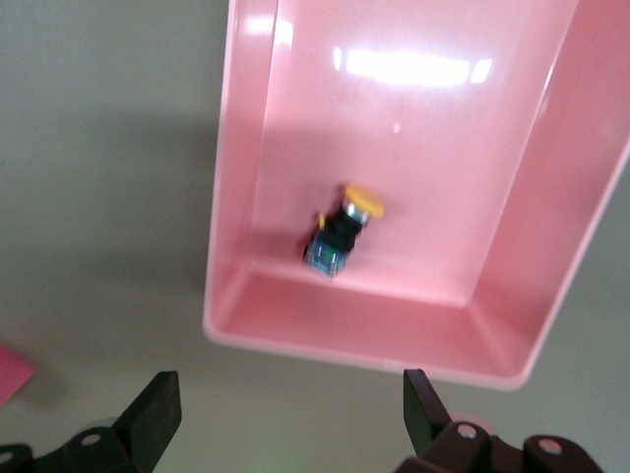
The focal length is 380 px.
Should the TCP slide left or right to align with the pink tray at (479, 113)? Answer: right
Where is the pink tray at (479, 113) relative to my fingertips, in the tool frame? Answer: 14.5cm right / 14.3cm up / 16.1cm forward
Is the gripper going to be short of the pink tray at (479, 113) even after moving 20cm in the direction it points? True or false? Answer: false
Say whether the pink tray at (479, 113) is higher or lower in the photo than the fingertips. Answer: higher
